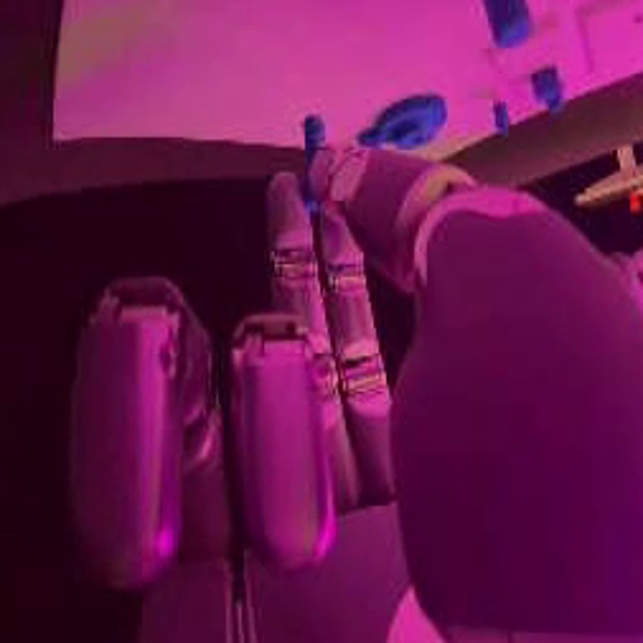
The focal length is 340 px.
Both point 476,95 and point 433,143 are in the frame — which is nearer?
point 476,95

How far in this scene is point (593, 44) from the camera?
6.38 inches

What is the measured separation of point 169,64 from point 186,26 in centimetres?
2.4

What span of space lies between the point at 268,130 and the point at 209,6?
11.8 centimetres

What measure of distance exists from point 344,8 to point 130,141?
14.9 cm

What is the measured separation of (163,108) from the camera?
17.6 centimetres

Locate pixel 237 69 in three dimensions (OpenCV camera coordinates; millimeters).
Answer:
(-50, -105, 166)

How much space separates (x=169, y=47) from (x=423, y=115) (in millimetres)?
183

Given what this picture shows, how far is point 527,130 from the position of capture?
34.3cm

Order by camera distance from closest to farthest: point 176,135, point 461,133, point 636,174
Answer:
point 176,135, point 461,133, point 636,174

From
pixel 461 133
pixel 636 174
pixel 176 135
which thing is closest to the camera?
pixel 176 135

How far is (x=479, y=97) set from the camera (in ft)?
0.784

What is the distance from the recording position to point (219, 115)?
0.664 feet

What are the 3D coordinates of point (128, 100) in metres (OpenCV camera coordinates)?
(-0.107, -0.089, 0.157)

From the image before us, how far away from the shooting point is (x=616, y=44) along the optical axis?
0.157 metres

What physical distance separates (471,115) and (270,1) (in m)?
0.225

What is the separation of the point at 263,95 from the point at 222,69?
1.47 inches

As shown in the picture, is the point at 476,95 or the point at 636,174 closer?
the point at 476,95

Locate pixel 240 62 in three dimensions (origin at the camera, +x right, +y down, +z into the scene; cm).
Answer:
(-4.8, -10.5, 16.0)

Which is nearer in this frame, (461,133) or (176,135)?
(176,135)

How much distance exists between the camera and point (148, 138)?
0.669 ft

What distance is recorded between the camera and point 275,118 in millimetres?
224

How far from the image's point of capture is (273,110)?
8.45 inches
